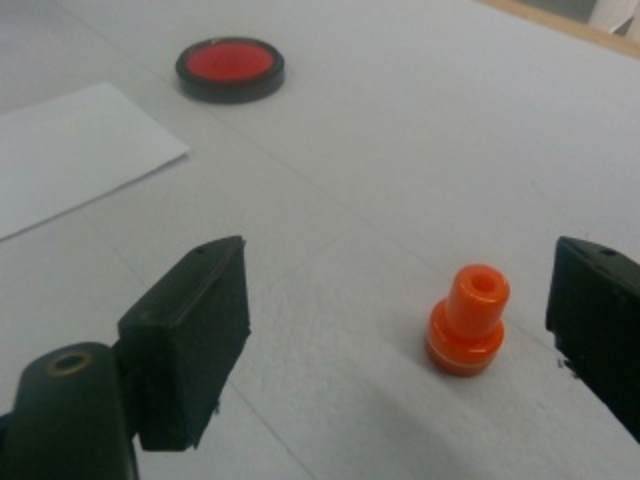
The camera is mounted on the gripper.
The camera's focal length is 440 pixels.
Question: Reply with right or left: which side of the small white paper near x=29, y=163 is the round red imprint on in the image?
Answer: right

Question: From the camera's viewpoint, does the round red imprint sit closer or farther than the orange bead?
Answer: farther

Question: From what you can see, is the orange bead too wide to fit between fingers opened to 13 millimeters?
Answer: yes

